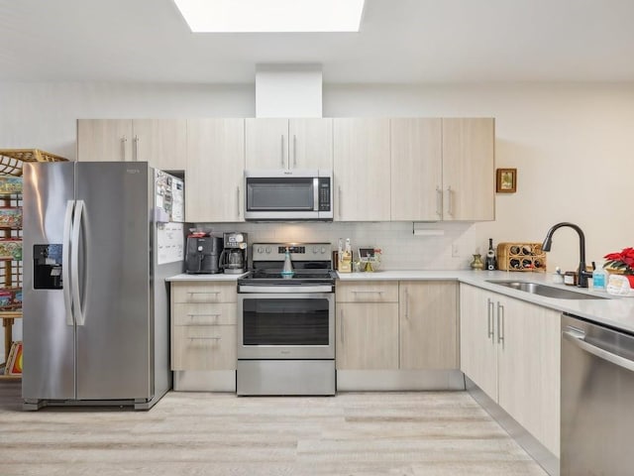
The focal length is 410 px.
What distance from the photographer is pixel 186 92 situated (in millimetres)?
3760

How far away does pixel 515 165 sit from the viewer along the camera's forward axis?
12.2 feet

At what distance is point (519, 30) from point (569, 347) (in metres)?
2.21

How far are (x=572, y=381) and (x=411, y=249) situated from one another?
82.9 inches

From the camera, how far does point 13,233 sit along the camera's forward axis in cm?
377

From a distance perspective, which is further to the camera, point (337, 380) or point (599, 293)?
point (337, 380)

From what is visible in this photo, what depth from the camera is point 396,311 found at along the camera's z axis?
3.07m

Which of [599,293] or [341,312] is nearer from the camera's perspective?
[599,293]

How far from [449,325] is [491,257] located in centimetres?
91

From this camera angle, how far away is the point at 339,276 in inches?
126

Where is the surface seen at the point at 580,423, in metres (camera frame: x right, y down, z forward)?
(1.08, 0.76, 1.67)

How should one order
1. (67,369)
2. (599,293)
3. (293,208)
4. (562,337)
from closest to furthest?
(562,337) < (599,293) < (67,369) < (293,208)

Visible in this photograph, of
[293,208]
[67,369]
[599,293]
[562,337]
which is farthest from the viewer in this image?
[293,208]

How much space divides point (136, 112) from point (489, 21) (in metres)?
3.01

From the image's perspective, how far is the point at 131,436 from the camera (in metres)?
2.40

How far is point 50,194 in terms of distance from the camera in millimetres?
2746

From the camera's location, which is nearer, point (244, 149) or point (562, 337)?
point (562, 337)

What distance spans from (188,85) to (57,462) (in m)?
3.05

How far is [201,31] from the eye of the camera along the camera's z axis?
2.83m

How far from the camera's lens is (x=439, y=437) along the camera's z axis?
2369 millimetres

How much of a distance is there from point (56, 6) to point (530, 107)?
3.77 metres

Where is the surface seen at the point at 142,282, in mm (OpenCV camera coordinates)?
(-1186, 299, 2764)

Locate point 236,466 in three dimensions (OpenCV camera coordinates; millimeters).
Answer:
(-412, 1166, 2082)
